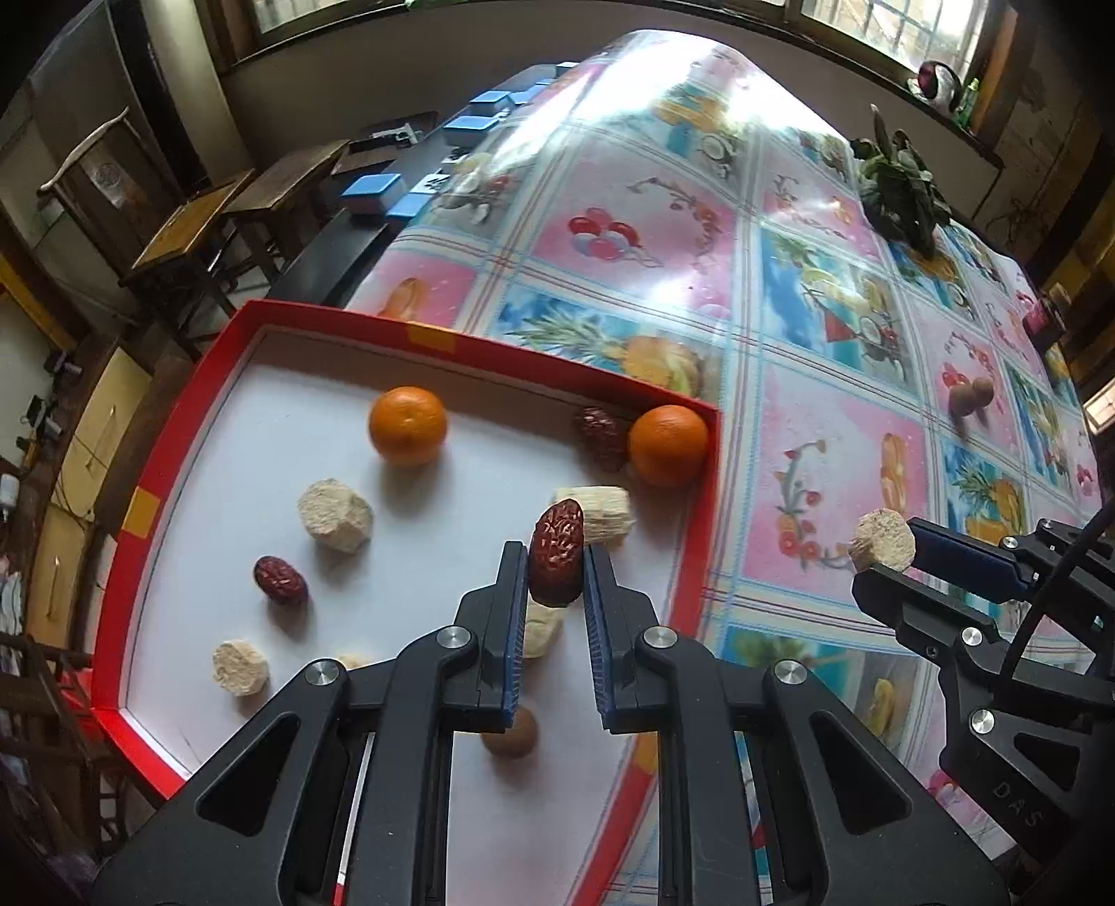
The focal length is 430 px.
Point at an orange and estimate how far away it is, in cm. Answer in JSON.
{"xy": [408, 426], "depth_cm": 16.1}
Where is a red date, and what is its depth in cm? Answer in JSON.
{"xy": [555, 577], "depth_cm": 11.4}
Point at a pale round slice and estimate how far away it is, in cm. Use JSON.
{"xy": [242, 671], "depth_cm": 12.8}
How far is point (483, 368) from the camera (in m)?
0.20
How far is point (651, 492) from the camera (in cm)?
18.5
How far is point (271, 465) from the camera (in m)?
0.18
